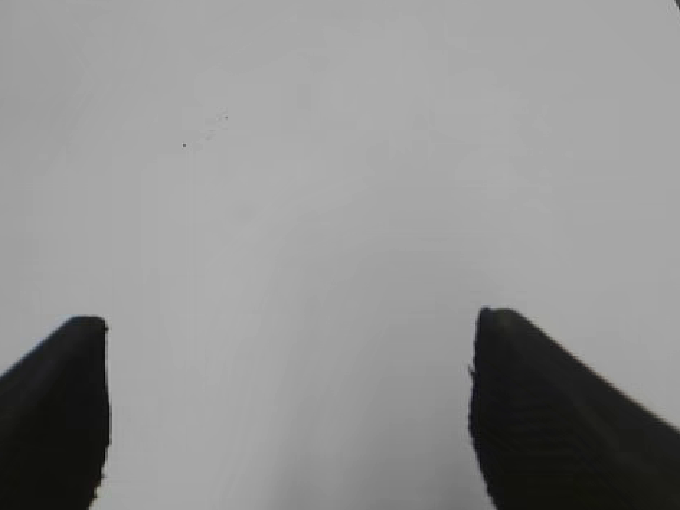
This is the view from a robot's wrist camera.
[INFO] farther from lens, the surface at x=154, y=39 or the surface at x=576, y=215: surface at x=154, y=39
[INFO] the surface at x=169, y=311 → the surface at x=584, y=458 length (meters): 0.336
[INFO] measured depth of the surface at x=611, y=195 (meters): 0.451
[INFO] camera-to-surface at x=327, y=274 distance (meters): 0.412
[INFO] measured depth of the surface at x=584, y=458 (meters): 0.083
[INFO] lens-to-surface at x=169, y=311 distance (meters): 0.396
